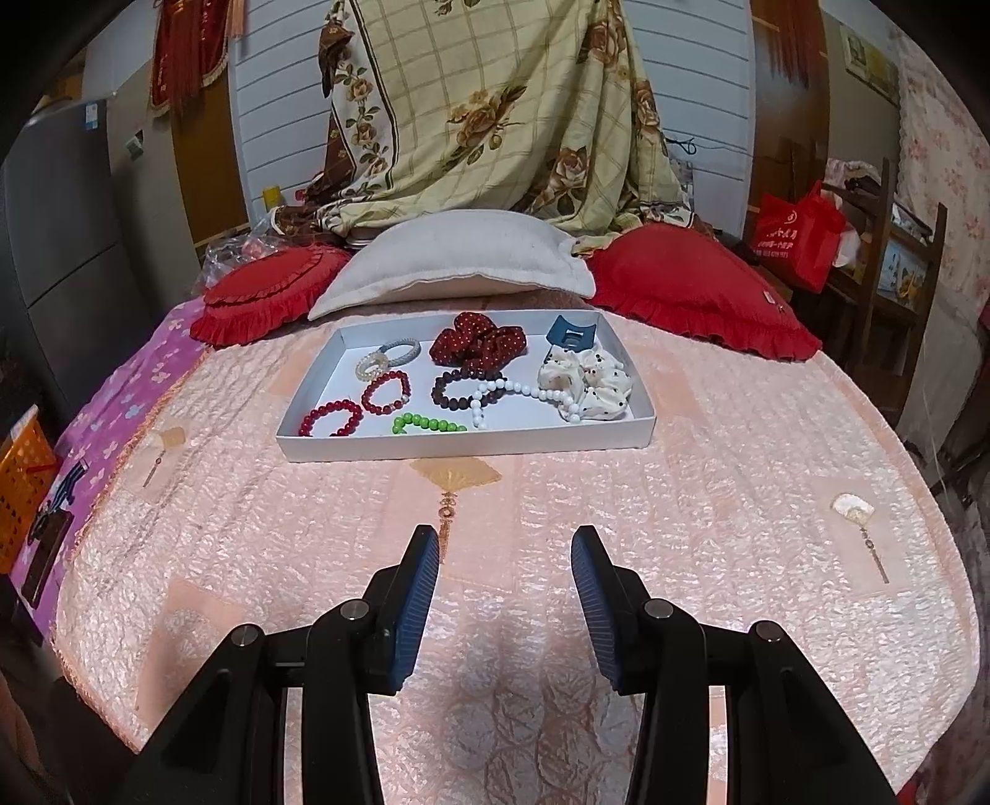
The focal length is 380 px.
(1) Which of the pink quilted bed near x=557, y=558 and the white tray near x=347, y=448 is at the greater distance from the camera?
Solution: the white tray
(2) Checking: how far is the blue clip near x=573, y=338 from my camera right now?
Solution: 43.3 cm
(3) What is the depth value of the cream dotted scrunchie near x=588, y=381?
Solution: 34.4 cm
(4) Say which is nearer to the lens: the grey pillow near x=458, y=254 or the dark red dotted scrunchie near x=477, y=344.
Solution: the dark red dotted scrunchie
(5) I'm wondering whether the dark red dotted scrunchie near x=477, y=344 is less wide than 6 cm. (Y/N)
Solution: N
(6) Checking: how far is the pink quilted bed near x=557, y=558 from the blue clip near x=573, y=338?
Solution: 27.6 cm
